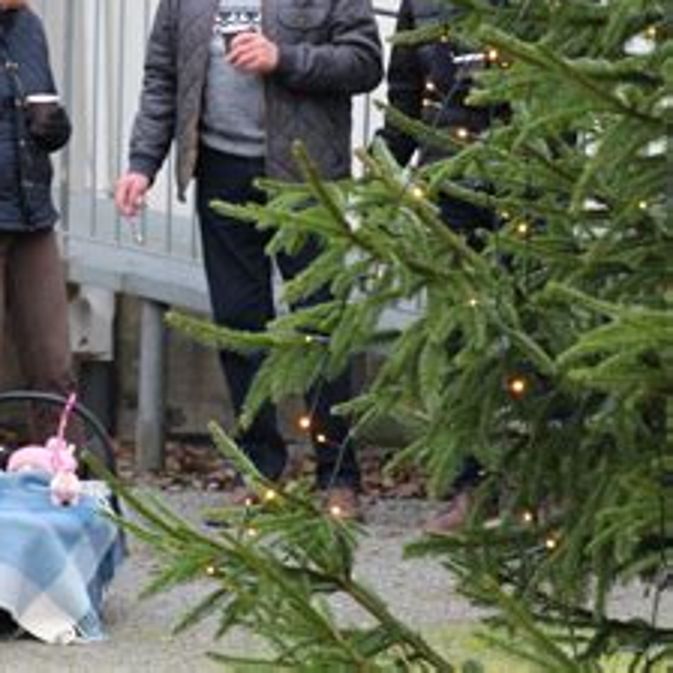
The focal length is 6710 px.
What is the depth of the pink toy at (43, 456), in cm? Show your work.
Edges: (69, 393), (69, 503)
Actual size ≈ 27.6 cm
Size in pixels = 503 − 393 = 110 px
Depth = focal length × actual size / size in pixels = 6710 × 27.6 / 110 = 1683.6 cm
